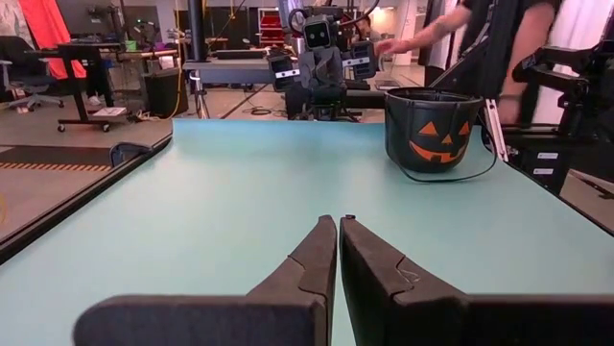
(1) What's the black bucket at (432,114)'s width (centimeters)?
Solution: Somewhere near 14.4 cm.
